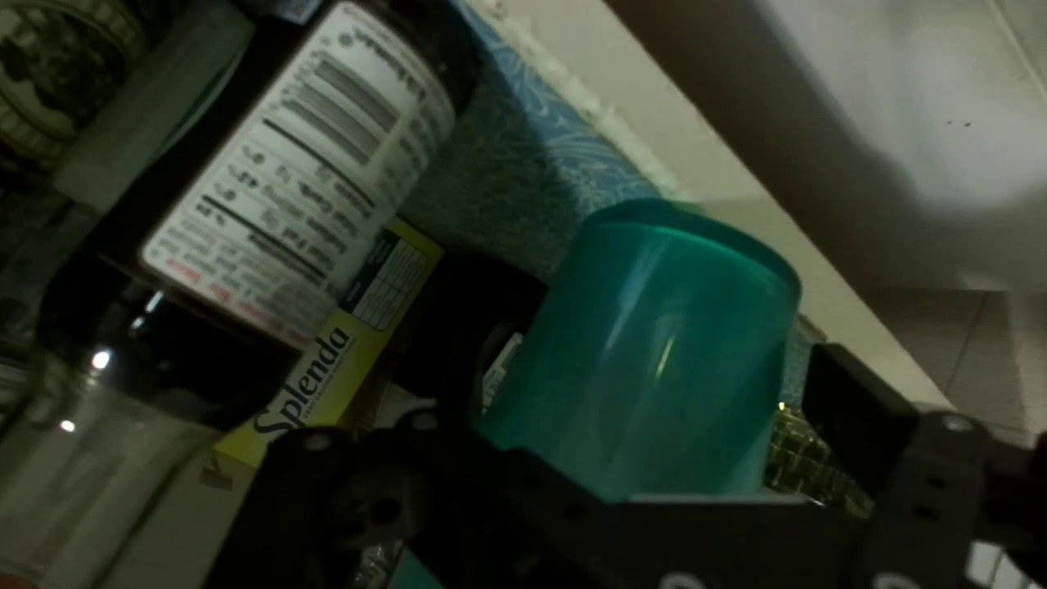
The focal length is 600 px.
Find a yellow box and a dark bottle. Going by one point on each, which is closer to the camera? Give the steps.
Yellow box: at (321, 385), depth ≈ 32.5 cm
Dark bottle: at (190, 299), depth ≈ 10.3 cm
Depths: 10.3 < 32.5
Answer: dark bottle
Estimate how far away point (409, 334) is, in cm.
35.5
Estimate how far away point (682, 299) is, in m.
0.138
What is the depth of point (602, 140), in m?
0.144
